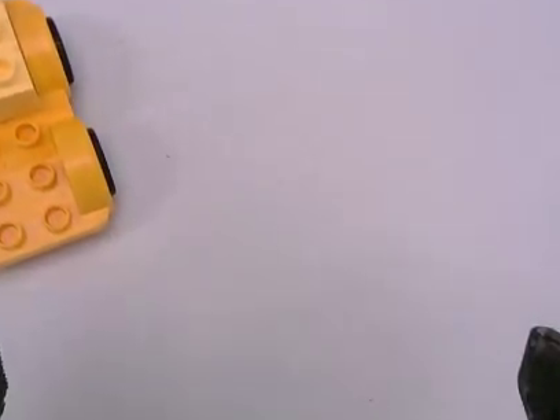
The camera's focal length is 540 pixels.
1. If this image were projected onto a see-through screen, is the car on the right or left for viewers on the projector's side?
left
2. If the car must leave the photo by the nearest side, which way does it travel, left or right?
left
